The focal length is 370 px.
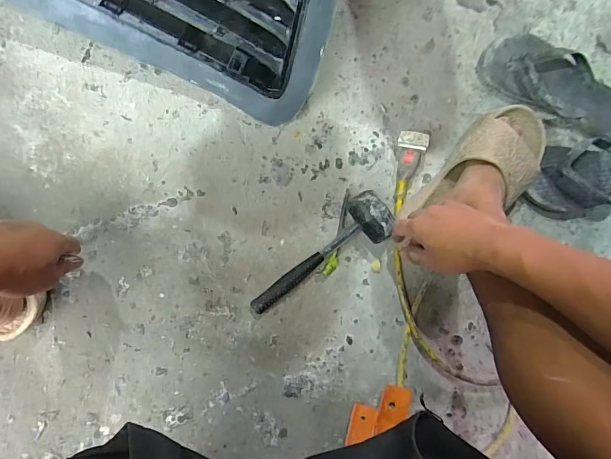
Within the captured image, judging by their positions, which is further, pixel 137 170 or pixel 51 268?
pixel 137 170

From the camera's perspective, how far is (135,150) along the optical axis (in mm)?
529

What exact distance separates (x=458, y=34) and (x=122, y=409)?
30.81 inches

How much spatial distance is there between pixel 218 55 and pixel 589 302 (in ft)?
1.622

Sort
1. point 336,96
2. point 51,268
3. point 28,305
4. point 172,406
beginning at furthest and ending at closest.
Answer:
point 336,96 → point 172,406 → point 28,305 → point 51,268

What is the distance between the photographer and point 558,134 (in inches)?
26.17

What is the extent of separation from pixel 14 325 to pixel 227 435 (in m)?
0.326

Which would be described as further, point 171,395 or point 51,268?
point 171,395

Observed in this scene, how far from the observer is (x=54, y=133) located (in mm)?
507

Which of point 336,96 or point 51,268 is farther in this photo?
point 336,96

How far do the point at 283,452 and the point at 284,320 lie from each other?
19.0cm

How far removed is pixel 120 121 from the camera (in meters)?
0.528

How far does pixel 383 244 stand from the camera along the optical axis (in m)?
0.596

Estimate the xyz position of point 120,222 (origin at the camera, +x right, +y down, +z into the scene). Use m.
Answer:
(-0.269, -0.010, 0.518)

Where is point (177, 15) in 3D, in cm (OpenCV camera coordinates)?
(-16.7, -27.7, 47.1)

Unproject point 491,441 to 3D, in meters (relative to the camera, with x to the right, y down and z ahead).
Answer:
(0.287, 0.331, 0.609)

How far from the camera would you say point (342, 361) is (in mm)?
573

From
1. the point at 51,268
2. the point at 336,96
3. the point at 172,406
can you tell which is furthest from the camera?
the point at 336,96

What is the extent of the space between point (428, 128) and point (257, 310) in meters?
0.400

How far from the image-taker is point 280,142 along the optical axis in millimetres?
577

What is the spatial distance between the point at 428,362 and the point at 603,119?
0.496 meters

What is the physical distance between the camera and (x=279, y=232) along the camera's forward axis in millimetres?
568

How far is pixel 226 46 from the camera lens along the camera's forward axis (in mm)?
495
